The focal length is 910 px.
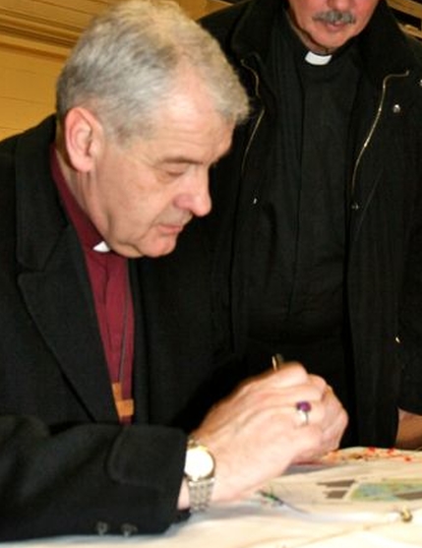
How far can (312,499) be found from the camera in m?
1.19

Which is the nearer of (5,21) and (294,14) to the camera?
(294,14)

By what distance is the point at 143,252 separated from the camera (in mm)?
1447

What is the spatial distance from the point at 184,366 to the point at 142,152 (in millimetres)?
414

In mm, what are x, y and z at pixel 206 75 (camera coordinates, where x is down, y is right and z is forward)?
(-291, -7, 1320)

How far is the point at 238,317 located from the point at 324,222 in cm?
31

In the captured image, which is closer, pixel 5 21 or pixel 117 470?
pixel 117 470

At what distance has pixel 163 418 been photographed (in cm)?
148

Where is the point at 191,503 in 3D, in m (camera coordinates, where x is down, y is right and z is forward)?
(0.27, -0.02, 1.08)

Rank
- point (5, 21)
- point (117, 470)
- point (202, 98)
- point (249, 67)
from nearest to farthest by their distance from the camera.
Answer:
point (117, 470), point (202, 98), point (249, 67), point (5, 21)

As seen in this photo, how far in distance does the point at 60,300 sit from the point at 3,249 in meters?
0.11

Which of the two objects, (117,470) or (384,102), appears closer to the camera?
(117,470)

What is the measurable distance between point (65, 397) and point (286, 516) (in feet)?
1.23

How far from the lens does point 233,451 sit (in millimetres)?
1109

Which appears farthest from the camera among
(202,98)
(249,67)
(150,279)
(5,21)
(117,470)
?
(5,21)

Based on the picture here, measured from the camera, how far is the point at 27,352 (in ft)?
4.18

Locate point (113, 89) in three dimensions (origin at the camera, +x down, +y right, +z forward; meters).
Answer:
(-0.26, -0.14, 1.28)

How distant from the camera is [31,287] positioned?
1.29 m

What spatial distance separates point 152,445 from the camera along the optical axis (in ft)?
3.53

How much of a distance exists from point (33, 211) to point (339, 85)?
1003 millimetres

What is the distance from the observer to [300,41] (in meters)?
2.09

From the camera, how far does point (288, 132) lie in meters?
2.08

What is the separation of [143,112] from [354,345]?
0.91 metres
